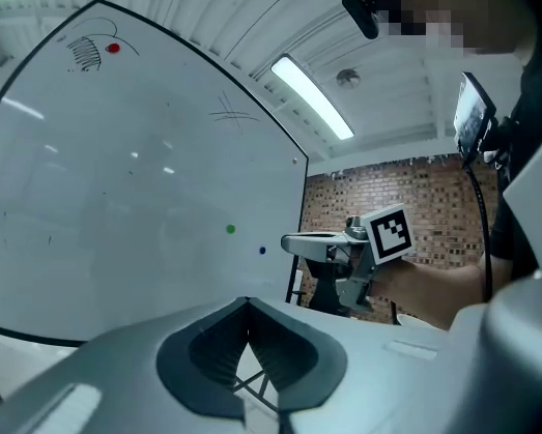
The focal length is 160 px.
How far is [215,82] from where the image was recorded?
15.98 inches

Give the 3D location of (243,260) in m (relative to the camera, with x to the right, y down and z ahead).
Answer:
(-0.097, 0.154, 0.531)

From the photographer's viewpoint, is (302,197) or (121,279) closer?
(121,279)

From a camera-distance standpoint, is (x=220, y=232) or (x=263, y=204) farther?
(x=263, y=204)

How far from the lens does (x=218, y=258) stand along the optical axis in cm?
44.5

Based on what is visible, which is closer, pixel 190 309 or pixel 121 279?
pixel 121 279

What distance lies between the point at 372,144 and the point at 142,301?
2889mm

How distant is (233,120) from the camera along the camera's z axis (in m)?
0.478

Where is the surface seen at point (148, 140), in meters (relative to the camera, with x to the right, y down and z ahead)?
(-0.275, -0.183, 0.277)

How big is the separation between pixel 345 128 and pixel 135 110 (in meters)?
1.887

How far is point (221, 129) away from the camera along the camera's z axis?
1.447 feet

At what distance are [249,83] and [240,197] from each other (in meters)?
1.725

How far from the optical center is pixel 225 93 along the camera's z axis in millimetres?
442

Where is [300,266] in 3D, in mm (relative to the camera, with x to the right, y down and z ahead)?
(474, 789, 2438)

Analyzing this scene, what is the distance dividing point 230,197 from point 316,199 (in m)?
2.289

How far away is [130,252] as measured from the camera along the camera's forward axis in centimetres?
25.2

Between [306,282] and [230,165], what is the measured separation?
226.8 cm

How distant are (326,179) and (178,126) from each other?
251.0 cm

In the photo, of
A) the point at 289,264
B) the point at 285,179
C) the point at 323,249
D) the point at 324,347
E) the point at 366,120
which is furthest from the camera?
the point at 366,120

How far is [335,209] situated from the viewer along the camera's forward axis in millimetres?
2311

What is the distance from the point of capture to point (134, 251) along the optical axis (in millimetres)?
260

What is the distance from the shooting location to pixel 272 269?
67.4 cm

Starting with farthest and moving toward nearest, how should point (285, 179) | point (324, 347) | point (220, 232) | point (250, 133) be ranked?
point (285, 179) → point (250, 133) → point (220, 232) → point (324, 347)
